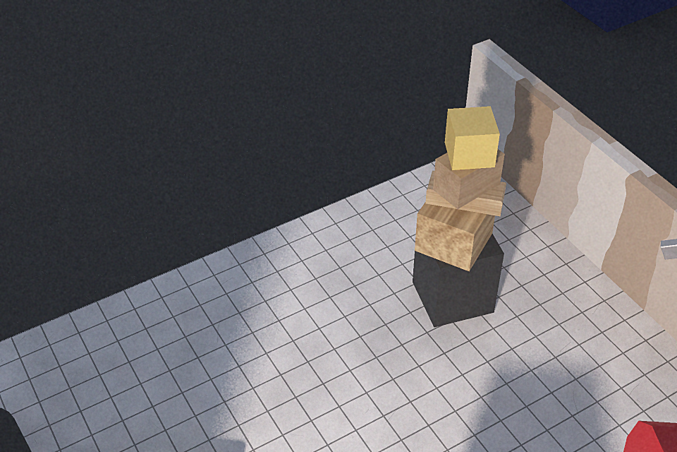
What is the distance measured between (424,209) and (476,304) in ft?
0.37

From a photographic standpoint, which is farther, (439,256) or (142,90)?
(142,90)

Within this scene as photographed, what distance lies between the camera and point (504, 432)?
73.1 cm

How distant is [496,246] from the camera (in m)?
0.77

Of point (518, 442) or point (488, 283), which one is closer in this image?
point (518, 442)

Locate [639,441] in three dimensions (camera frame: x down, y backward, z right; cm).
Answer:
(9.7, -41.9, 13.6)

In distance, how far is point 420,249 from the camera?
761mm

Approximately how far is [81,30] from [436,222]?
2170 millimetres

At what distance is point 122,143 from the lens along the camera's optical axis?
2.31 m

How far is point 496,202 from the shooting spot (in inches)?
28.40

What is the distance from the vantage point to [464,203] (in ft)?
2.35

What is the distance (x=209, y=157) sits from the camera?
2269 mm

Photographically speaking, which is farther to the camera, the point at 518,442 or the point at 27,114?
the point at 27,114

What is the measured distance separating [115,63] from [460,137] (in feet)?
6.67

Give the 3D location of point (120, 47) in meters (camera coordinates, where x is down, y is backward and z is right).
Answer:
(-0.498, -2.602, -0.608)

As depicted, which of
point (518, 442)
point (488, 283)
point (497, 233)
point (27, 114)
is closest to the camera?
point (518, 442)

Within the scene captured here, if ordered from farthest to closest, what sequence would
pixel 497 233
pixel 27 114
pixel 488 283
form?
pixel 27 114
pixel 497 233
pixel 488 283

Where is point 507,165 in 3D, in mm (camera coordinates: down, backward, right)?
(-60, -923, 167)

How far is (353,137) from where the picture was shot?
231.9 centimetres

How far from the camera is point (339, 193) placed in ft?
7.14

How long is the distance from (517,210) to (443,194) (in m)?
0.21

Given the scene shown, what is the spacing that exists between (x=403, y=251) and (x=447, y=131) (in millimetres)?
189

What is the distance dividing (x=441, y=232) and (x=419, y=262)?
0.252ft
